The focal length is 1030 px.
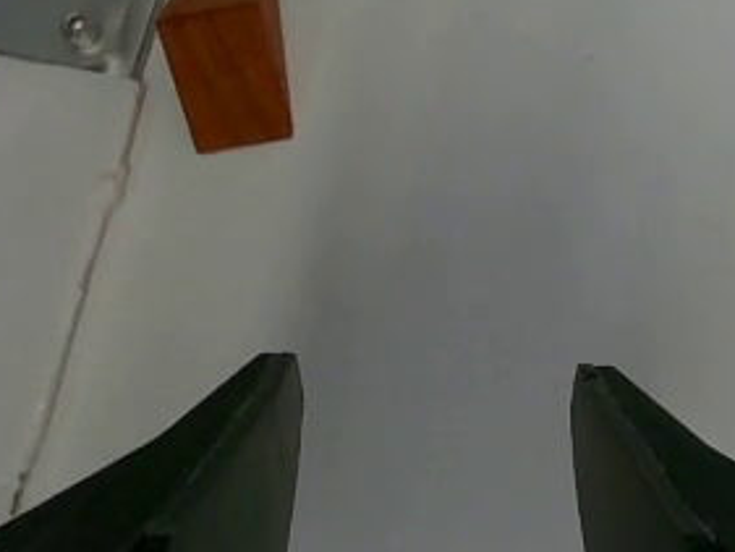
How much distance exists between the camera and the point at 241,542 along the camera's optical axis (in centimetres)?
11.6

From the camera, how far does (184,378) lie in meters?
0.293

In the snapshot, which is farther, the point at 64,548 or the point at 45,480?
the point at 45,480

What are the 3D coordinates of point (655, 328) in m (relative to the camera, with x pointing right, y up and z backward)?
(0.078, -0.014, -0.275)

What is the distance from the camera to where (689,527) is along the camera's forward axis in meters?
0.087

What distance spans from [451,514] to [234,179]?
0.113m

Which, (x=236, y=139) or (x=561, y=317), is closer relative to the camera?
(x=561, y=317)

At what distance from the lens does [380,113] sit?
11.81 inches

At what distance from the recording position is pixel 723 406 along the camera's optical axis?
0.268 metres

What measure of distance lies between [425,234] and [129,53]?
0.343 feet

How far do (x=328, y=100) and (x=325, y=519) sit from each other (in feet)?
0.390

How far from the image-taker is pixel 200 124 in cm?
30.1

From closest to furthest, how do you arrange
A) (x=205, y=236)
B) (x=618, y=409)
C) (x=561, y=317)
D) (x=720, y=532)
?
(x=720, y=532), (x=618, y=409), (x=561, y=317), (x=205, y=236)

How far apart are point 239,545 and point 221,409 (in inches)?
0.70

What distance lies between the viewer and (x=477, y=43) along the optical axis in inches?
11.80

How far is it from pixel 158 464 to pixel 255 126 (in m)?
0.204

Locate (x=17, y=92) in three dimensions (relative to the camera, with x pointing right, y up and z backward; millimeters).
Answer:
(-104, 55, -312)

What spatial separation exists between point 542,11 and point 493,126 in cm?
3.9

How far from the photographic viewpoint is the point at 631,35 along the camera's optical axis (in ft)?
0.961

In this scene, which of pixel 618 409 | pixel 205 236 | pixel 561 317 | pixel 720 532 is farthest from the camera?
pixel 205 236

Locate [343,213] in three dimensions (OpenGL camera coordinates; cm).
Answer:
(-0.6, 1.8, -29.6)

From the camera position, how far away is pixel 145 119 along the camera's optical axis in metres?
0.311
